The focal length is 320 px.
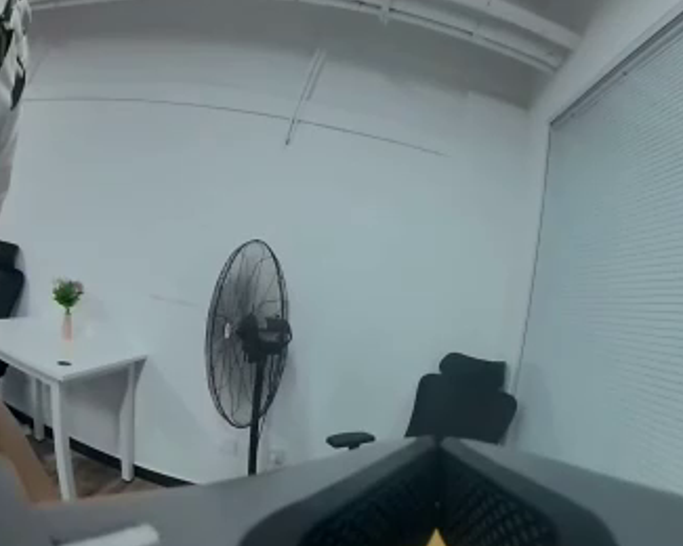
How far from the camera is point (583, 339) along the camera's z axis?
0.873 m

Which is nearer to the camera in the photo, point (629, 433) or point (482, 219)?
point (629, 433)

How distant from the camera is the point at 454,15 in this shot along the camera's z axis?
129.4 cm

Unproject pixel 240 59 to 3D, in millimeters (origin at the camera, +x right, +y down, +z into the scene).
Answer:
(-686, -1296, 1833)

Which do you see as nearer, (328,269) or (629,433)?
(629,433)

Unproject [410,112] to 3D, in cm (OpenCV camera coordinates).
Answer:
(36.0, -93.7, 171.1)

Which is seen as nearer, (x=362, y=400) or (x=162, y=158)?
(x=362, y=400)

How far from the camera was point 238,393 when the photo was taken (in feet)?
5.007

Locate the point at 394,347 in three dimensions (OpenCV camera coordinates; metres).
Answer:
(0.261, 0.387, 1.604)

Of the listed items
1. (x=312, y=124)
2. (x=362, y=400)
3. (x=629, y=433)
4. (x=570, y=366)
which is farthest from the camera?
(x=312, y=124)

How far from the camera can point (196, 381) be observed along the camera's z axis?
5.493ft

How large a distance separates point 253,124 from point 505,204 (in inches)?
59.11

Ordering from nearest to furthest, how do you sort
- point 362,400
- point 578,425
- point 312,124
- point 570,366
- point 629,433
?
point 629,433, point 578,425, point 570,366, point 362,400, point 312,124

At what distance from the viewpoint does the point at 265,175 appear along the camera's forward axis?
5.721ft

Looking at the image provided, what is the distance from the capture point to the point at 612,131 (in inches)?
33.55

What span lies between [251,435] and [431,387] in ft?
2.938

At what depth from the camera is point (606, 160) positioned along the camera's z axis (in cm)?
87.7

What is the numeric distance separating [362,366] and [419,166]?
44.05 inches

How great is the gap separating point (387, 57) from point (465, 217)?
3.671 feet

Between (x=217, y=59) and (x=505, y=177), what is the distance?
1.919 m

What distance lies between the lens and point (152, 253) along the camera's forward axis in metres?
1.760

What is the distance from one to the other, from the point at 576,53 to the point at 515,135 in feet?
1.965

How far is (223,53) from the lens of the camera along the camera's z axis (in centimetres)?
184.8
